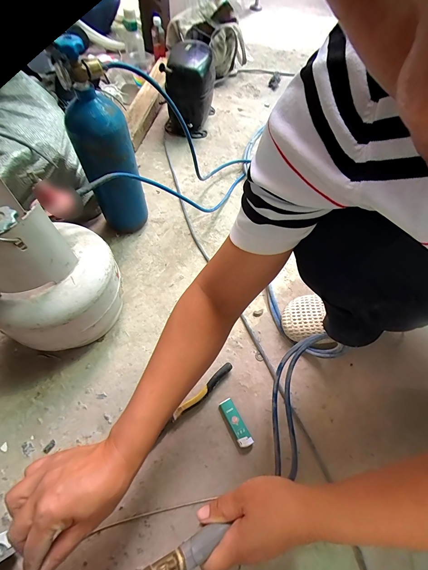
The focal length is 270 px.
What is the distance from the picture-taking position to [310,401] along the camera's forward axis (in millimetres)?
494

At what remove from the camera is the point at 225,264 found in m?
0.305

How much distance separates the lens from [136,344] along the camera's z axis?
1.720ft

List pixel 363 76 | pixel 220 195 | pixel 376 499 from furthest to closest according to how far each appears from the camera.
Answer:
pixel 220 195 → pixel 376 499 → pixel 363 76

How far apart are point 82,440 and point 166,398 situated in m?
0.237

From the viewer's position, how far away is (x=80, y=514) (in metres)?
0.258

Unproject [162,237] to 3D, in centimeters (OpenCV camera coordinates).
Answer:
(-13.0, -12.1, 67.6)

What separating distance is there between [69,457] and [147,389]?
0.108 m

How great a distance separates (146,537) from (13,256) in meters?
0.431

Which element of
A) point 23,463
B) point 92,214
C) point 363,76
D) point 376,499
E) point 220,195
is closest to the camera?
point 363,76

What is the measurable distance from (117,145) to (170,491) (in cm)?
58.4

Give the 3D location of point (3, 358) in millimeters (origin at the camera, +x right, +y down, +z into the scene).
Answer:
(-394, 137, 496)

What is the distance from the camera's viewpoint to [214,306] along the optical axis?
0.322 meters

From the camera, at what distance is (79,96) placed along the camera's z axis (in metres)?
0.422

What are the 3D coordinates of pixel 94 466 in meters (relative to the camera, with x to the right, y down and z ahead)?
(-0.127, 0.193, 0.281)

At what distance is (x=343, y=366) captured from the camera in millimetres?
536

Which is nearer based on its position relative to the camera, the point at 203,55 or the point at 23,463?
the point at 23,463

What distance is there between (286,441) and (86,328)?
392 mm

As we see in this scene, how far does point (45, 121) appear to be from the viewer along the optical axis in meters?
0.538

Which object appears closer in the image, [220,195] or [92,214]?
[92,214]

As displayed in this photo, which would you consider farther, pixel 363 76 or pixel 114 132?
pixel 114 132

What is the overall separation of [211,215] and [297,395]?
47.9 cm

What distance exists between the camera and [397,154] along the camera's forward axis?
6.15 inches
